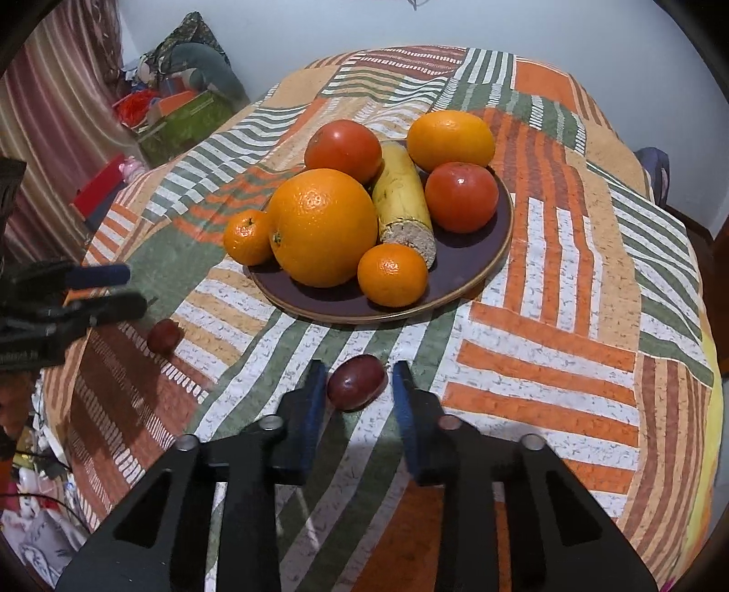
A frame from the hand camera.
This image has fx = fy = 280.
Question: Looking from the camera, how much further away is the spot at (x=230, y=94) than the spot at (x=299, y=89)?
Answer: 28.7 in

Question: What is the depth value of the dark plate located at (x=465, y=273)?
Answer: 5.5 in

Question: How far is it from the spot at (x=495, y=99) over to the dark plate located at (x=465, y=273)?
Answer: 13.0 in

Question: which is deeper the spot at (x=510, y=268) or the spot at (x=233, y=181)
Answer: The spot at (x=233, y=181)

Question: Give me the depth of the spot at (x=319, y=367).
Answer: 4.5 in

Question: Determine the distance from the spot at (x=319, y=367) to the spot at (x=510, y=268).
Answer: 4.8 in

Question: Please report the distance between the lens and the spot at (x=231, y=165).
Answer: 12.4 in

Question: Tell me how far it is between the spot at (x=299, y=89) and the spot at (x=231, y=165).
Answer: 8.7 in

